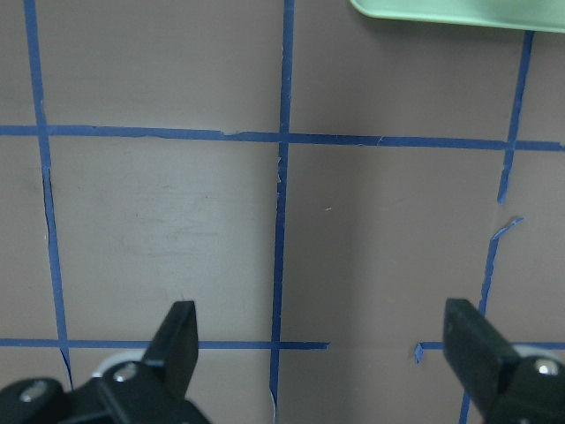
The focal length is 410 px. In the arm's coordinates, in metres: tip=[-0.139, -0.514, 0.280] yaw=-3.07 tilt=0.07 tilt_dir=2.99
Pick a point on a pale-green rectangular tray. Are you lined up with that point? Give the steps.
Pale-green rectangular tray: at (538, 15)
Going straight down, the gripper lands at: (288, 189)
Gap right in the image ≈ 0.248 m
Gap up in the image ≈ 0.166 m
Image right, in the arm's axes = (cos(yaw), sin(yaw)) = (cos(-3.07), sin(-3.07)) = (-0.997, -0.072)
Image up, in the arm's axes = (-sin(yaw), cos(yaw)) = (0.072, -0.997)
Move = gap right · image right + gap up · image up = 0.248 · (-0.997, -0.072) + 0.166 · (0.072, -0.997) = (-0.235, -0.183) m
Target = tip + move = (-0.139, -0.514) + (-0.235, -0.183) = (-0.374, -0.697) m
Length of the move = √((-0.235)² + (-0.183)²) = 0.298 m
Lined up (within 0.02 m)? 0.298 ≥ 0.02, so no
